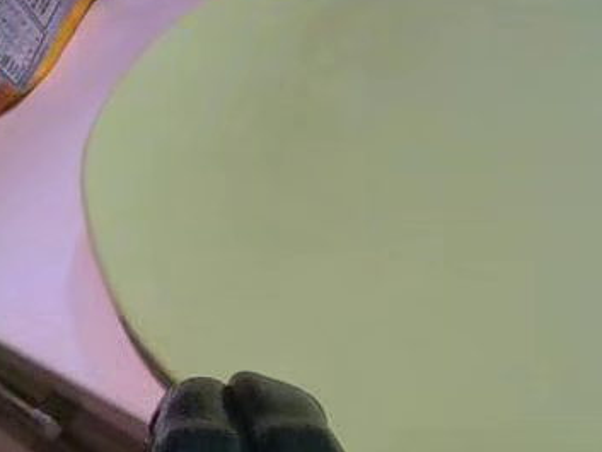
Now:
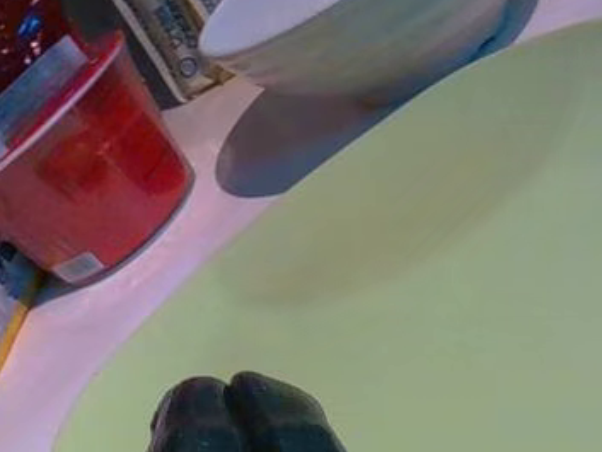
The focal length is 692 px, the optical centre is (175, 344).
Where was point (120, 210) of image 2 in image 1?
out of view
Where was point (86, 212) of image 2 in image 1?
out of view
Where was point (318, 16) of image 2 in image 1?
out of view
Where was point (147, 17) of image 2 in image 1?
out of view
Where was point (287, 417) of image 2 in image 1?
on the gripper
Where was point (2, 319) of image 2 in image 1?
out of view
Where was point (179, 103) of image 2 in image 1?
out of view
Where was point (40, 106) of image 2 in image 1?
out of view
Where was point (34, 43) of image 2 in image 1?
out of view
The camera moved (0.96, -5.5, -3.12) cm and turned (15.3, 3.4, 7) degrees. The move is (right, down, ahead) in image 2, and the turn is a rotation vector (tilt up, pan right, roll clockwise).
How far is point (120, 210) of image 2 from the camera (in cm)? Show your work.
Match in image 1: out of view, so can't triangulate
Depth by eye ≈ 37.2 cm
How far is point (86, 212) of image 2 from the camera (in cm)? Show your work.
Match in image 1: out of view, so can't triangulate
Depth by eye ≈ 36.6 cm
